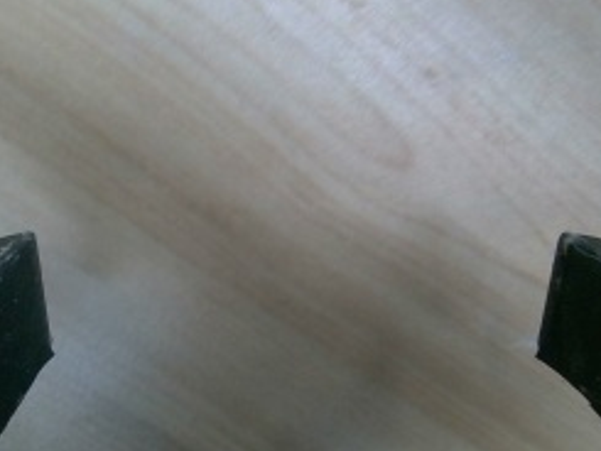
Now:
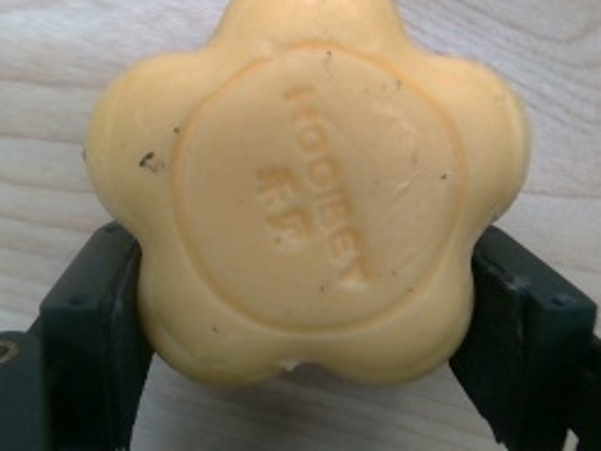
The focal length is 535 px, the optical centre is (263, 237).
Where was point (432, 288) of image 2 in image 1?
out of view
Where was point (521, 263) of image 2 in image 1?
on the gripper
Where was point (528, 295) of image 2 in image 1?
on the gripper
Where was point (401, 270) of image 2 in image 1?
out of view
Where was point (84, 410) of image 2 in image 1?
on the gripper
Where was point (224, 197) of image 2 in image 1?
out of view
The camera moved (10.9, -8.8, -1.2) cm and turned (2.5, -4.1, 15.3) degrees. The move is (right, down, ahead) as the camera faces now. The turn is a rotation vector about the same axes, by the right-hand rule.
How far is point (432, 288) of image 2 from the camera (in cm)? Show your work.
In image 1: out of view, so can't triangulate
Depth ≈ 6.8 cm
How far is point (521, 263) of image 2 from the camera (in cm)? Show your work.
In image 1: it moves with the camera, so can't triangulate
Depth ≈ 7.9 cm
